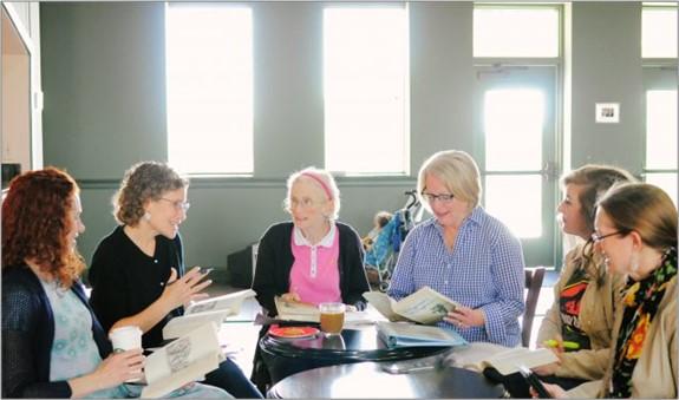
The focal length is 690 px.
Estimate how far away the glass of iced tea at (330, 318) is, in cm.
203.9
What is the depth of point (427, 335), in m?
1.91
